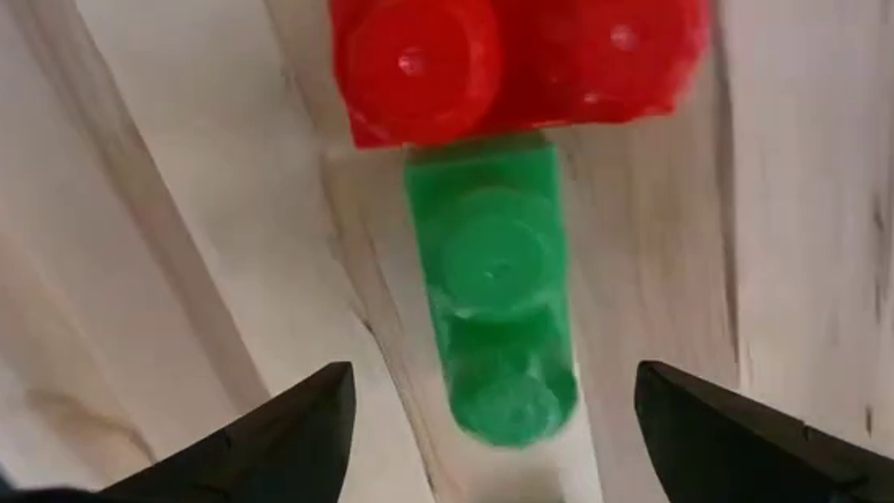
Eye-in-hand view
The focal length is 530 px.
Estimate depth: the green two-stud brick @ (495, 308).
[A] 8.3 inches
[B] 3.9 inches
B
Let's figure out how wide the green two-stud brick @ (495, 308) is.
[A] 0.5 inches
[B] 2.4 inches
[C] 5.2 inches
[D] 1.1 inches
D
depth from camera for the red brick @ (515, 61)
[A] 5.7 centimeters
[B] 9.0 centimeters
B
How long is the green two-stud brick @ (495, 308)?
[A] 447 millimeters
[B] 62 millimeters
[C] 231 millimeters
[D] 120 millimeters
B
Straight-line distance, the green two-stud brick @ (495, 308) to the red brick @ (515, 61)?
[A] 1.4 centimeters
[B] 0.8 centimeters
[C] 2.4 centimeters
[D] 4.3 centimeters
D
